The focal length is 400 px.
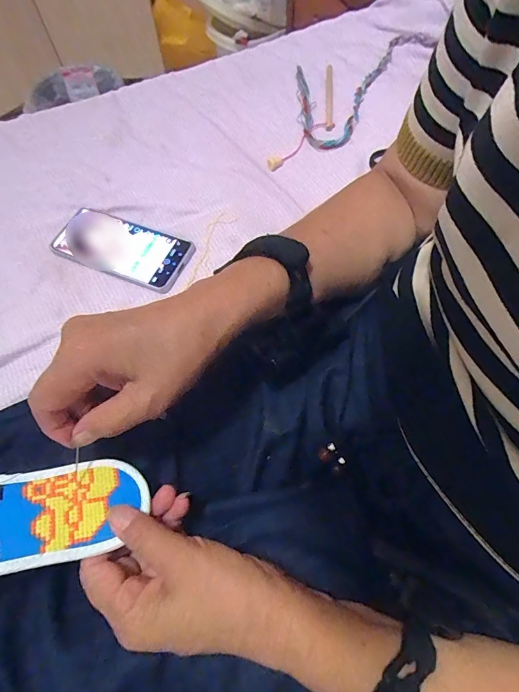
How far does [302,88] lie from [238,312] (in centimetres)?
54.6

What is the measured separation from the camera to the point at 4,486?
0.232 meters

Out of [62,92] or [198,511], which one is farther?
[62,92]

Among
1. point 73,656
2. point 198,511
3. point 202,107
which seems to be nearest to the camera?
point 73,656

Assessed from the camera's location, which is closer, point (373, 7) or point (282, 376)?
point (282, 376)

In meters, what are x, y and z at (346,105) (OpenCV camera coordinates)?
(0.125, -0.346, 0.593)

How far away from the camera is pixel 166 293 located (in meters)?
0.461

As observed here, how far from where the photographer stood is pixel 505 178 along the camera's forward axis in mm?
174

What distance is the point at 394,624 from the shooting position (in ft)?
0.697

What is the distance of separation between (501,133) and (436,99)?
105 mm

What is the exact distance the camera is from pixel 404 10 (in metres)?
0.718

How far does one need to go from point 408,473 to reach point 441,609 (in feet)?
0.234

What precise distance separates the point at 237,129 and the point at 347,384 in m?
0.475

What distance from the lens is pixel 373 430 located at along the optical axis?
0.278 meters

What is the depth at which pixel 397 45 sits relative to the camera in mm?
673

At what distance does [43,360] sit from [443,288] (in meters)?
0.379

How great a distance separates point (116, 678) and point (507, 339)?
0.265 m

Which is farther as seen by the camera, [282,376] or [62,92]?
[62,92]

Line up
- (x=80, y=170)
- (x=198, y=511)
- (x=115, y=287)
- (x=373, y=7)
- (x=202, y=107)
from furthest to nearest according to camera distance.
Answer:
(x=373, y=7)
(x=202, y=107)
(x=80, y=170)
(x=115, y=287)
(x=198, y=511)

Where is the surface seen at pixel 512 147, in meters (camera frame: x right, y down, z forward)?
(0.103, -0.081, 0.169)

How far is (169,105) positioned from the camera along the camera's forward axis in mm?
638

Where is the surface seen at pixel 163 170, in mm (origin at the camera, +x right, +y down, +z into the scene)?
(-132, -240, 558)

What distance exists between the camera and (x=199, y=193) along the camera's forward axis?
20.67 inches
